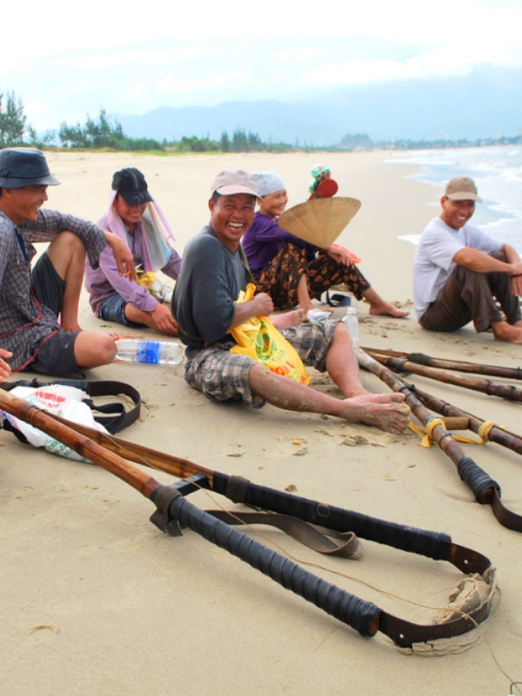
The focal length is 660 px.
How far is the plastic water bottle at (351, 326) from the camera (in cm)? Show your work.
Edges: (348, 306), (358, 347)
Physical size ≈ 31.1 cm
Size in pixels = √((358 − 348)² + (347 − 306)²) = 42 px
Depth = focal length × physical size ÷ size in pixels = 660 × 31.1 ÷ 42 = 488.7 cm
